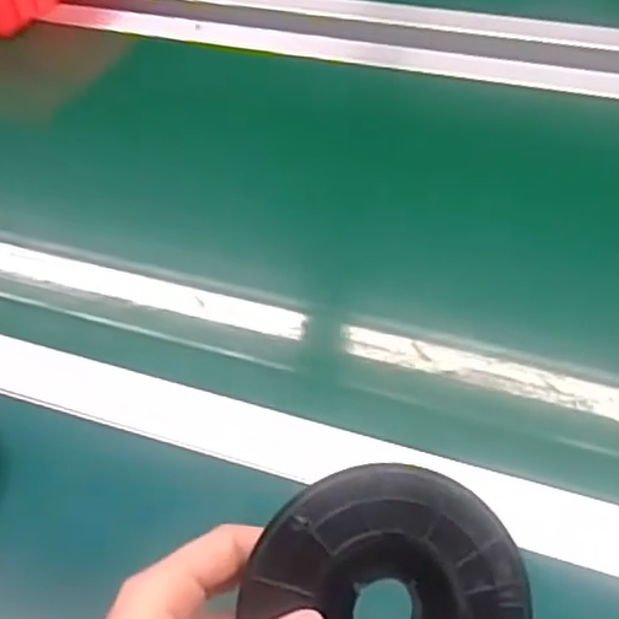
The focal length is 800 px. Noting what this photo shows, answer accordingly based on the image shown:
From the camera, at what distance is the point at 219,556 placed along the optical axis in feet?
0.90

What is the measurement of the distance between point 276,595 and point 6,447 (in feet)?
0.83

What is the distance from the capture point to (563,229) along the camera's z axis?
1.25 metres

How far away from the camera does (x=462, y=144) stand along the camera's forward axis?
1267 mm

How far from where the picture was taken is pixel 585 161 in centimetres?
117.8

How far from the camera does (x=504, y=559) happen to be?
0.29 meters

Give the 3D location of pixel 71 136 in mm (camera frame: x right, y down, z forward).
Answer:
(-317, -230, 1097)

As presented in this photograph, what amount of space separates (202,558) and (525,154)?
3.545ft

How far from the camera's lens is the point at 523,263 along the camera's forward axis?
129.3 centimetres

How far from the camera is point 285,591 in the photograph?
0.28 metres

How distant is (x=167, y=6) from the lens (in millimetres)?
977

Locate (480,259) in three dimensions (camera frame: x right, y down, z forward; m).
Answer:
(0.284, -0.081, 1.327)

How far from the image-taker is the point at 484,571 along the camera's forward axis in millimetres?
285

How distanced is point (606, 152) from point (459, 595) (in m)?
1.00

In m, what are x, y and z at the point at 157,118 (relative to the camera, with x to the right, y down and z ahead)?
(-0.211, -0.266, 1.145)

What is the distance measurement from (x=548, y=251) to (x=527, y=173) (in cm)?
12.6

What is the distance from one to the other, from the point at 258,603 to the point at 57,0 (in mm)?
808
